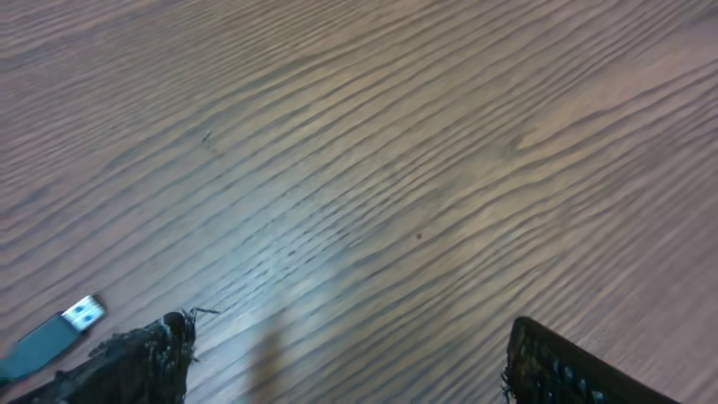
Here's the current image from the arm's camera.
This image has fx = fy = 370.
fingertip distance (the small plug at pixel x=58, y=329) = 0.165 m
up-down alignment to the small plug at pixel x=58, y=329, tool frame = down 0.057 m
